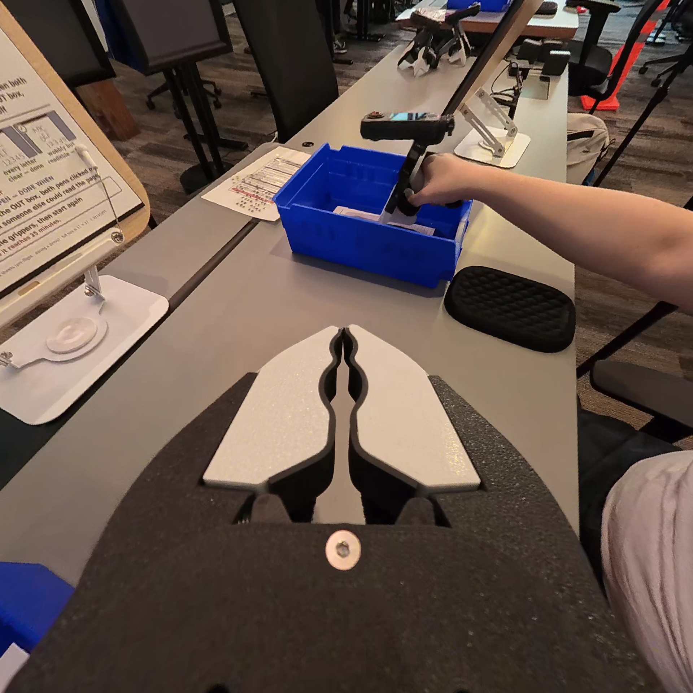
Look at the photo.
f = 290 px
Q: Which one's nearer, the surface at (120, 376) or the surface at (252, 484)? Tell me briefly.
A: The surface at (252, 484), by the look of it.
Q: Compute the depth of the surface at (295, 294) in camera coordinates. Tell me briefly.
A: The surface at (295, 294) sits about 18.6 inches away.
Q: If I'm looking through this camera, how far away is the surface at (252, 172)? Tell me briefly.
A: It's about 27.2 inches away.
